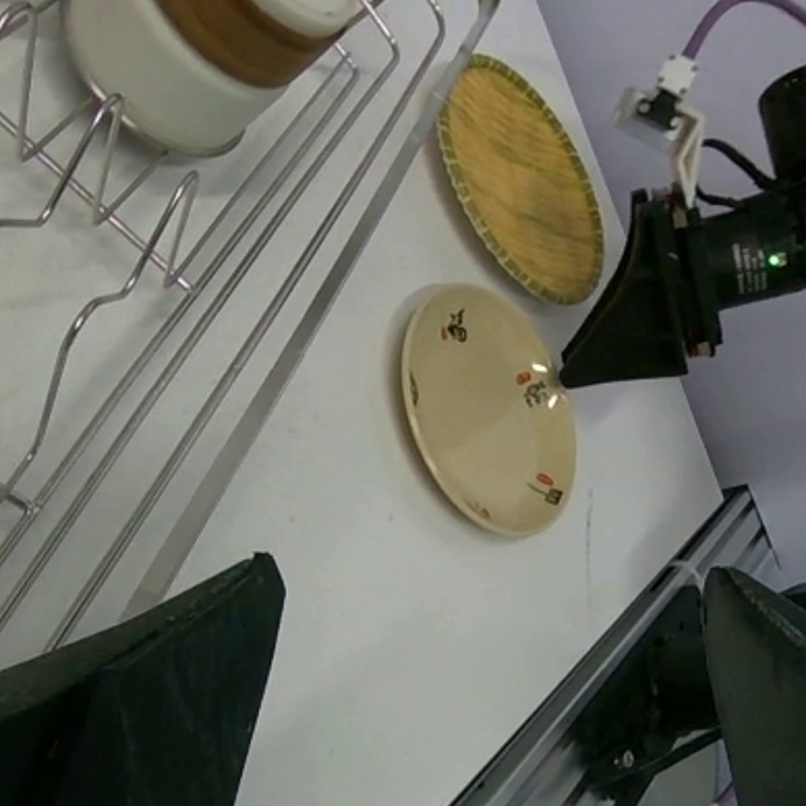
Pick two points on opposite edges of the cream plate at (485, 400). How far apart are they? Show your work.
Physical size ≈ 15.2 cm
Opposite edges: (438, 293), (538, 532)
Size in the image = √((538 - 438)² + (532 - 293)²) = 259 px
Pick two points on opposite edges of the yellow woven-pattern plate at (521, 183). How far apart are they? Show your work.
Physical size ≈ 16.8 cm
Opposite edges: (464, 74), (584, 299)
Size in the image = √((584 - 464)² + (299 - 74)²) = 255 px
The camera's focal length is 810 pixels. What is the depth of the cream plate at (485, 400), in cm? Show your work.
Depth = focal length · physical size / size in the image = 810 · 15.2 / 259 = 47.5 cm
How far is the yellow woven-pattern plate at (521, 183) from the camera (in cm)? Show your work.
Depth = focal length · physical size / size in the image = 810 · 16.8 / 255 = 53.4 cm
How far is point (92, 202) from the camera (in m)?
0.31
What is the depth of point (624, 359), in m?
0.49
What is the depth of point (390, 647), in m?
0.39
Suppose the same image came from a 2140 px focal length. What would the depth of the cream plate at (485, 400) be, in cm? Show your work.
Depth = focal length · physical size / size in the image = 2140 · 15.2 / 259 = 125.6 cm
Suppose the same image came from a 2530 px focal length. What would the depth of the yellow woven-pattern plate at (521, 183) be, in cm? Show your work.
Depth = focal length · physical size / size in the image = 2530 · 16.8 / 255 = 166.7 cm
